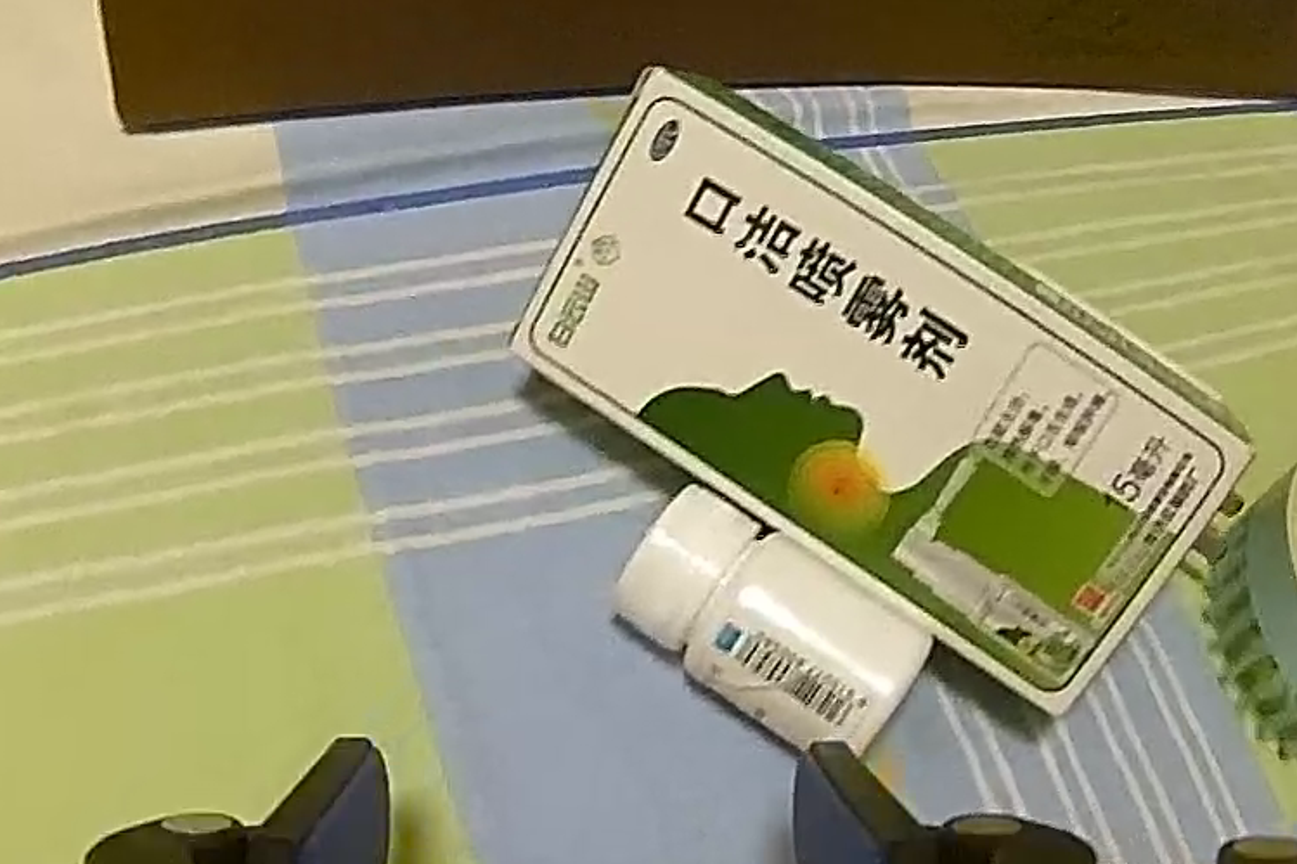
Operator: Claim one: the green-and-white medicine box at pixel x=745, y=302 is longer than the white pill bottle at pixel x=774, y=631. Claim two: the green-and-white medicine box at pixel x=745, y=302 is shorter than the white pill bottle at pixel x=774, y=631. Which one can be accepted, claim two or claim one?
Robot: claim one
Operator: If someone assumed the white pill bottle at pixel x=774, y=631 was exactly as large as the green-and-white medicine box at pixel x=745, y=302, would they underestimate or overestimate the size of the white pill bottle at pixel x=774, y=631?
Robot: overestimate
